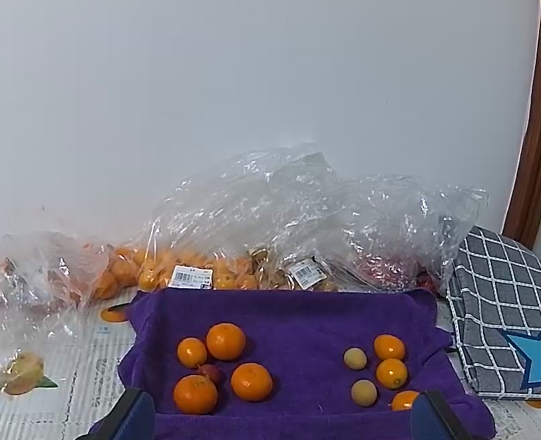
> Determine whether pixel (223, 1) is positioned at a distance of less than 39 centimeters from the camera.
No.
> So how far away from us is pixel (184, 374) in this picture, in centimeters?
Estimated at 40.9 centimeters.
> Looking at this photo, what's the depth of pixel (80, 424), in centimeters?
Estimated at 33.3 centimeters.
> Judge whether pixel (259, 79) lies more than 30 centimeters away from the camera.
Yes.
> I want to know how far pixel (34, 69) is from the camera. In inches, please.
Around 20.0 inches.
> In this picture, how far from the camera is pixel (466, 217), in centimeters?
Somewhere near 57.6 centimeters.
